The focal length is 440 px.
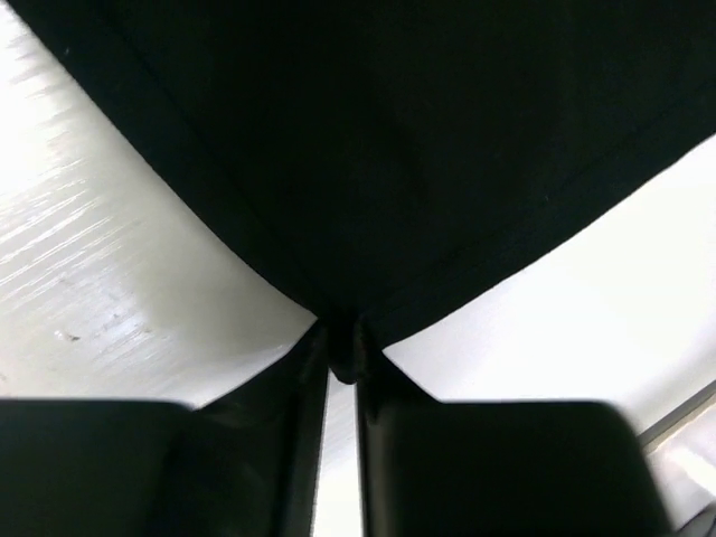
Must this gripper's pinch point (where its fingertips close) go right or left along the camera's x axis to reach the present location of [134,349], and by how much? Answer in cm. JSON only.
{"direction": "left", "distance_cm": 5.9}

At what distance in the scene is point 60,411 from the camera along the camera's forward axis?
1.33 inches

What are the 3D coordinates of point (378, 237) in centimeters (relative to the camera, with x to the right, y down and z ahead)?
(0.7, -1.1, 14.0)

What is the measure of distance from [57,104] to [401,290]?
10.9cm

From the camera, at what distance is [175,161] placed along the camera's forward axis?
107 mm

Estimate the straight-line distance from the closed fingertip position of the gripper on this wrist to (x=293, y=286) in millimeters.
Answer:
22

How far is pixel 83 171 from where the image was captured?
0.335ft

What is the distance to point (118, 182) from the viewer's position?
106 mm

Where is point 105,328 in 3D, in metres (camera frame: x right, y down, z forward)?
(-0.070, 0.016, 0.122)

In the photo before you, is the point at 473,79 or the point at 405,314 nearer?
the point at 473,79

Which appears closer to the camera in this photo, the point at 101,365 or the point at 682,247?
the point at 101,365

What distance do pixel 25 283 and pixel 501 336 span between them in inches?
6.76

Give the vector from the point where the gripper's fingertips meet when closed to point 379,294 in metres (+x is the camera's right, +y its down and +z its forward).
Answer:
(0.014, -0.009, 0.002)

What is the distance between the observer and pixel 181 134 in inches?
4.11

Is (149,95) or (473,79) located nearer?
(149,95)

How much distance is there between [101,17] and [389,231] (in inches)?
3.54

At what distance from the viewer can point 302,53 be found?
10.6 cm

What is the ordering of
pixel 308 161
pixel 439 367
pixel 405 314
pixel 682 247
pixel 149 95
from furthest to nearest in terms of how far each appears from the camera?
1. pixel 682 247
2. pixel 439 367
3. pixel 405 314
4. pixel 308 161
5. pixel 149 95

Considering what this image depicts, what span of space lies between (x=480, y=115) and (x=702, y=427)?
34.9 cm

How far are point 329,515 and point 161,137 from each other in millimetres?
181

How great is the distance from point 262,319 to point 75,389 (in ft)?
0.187

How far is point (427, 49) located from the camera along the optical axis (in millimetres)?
118

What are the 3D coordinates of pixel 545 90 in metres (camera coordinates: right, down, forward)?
(0.059, -0.058, 0.138)

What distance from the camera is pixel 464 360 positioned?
19.2 centimetres

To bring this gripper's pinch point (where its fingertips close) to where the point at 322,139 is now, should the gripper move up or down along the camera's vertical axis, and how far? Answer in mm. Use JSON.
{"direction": "up", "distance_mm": 53}

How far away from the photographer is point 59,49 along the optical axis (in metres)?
0.089

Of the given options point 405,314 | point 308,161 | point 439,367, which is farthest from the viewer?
point 439,367
